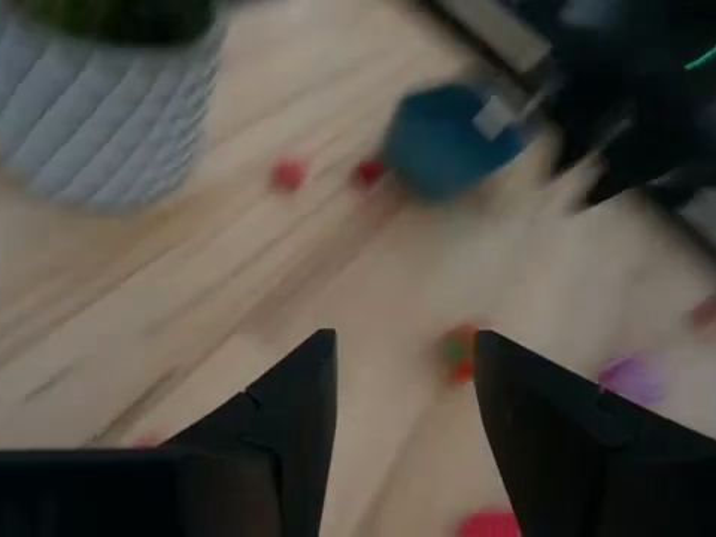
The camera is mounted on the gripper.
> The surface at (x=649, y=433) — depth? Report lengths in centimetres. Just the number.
6.1
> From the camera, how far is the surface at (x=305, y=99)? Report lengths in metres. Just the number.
0.470
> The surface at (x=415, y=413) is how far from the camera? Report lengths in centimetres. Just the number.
34.6
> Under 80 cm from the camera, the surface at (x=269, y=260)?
Yes
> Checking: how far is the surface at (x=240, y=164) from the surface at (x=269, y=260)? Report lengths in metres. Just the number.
0.090
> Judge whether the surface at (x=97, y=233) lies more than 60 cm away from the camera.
No
